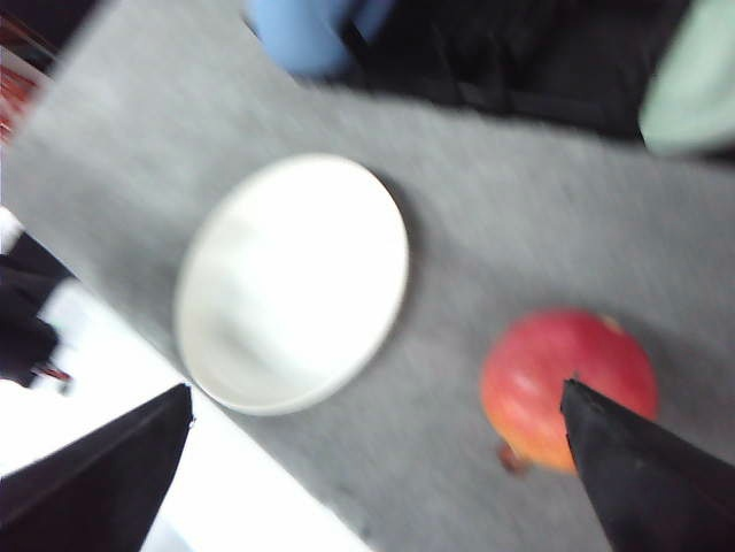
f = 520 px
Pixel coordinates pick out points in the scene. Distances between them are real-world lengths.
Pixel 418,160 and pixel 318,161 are 80 mm apart.
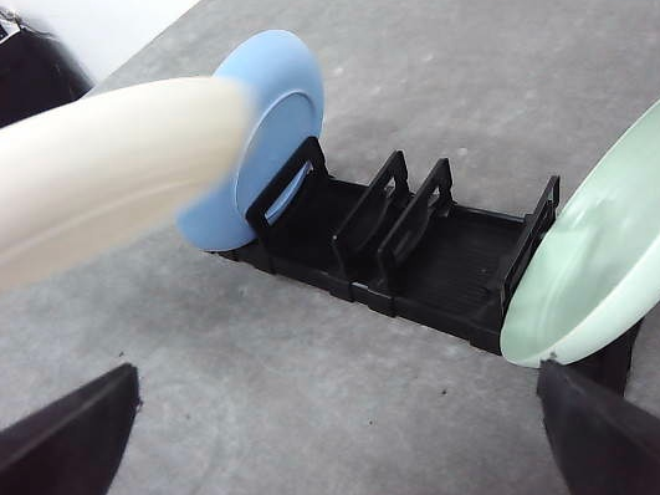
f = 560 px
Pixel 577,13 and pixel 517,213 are 313 mm apart.
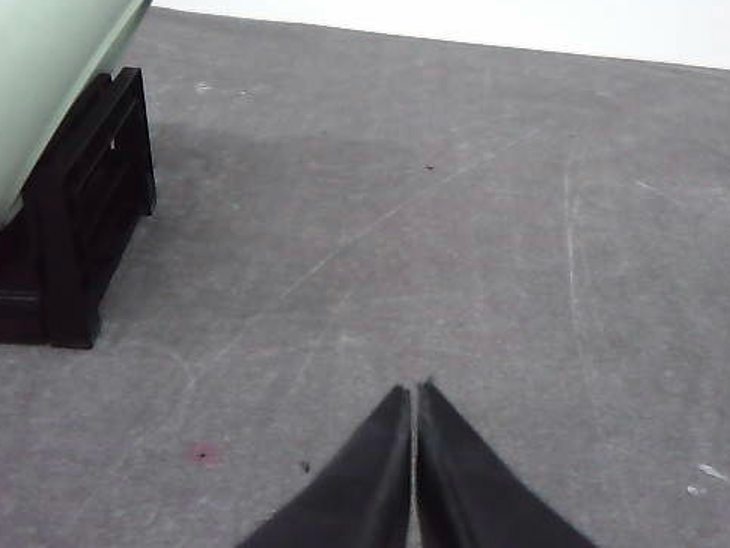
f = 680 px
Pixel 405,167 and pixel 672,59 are 382 mm apart.
